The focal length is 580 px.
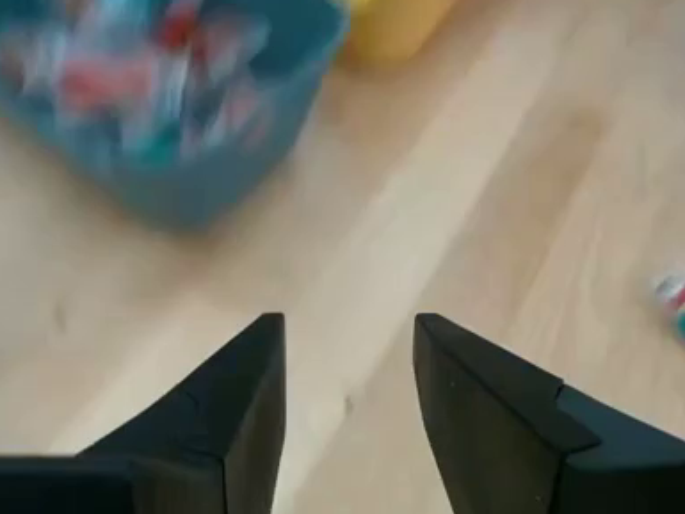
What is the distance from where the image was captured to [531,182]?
34.9cm

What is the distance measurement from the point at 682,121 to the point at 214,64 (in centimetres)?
31.2

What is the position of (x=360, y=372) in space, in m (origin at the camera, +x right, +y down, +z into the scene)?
(0.008, 0.054, 0.271)

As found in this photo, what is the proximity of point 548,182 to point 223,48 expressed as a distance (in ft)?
0.673

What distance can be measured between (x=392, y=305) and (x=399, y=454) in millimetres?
72

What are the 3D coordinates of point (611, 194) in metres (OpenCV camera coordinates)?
(0.160, -0.037, 0.356)

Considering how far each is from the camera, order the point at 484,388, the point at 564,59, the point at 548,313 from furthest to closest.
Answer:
the point at 564,59
the point at 548,313
the point at 484,388

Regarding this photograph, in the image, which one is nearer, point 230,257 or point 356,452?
point 356,452

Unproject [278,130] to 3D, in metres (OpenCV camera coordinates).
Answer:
(-0.032, -0.061, 0.278)

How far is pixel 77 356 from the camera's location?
24.9 cm

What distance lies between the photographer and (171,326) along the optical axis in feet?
0.868

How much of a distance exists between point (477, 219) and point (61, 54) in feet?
0.771

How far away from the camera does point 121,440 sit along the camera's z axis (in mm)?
61

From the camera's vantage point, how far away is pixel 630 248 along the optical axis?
339 millimetres

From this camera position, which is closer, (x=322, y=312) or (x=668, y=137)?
(x=322, y=312)

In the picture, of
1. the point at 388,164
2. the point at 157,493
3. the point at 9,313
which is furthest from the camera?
the point at 388,164

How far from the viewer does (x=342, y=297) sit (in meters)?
0.289

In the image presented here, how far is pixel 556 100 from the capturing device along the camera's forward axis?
0.390 meters

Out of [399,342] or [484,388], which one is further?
[399,342]

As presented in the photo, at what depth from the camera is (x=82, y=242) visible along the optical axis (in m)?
0.276

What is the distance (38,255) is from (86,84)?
8.8cm

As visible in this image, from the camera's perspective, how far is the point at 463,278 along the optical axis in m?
0.308

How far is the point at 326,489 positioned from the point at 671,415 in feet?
0.569
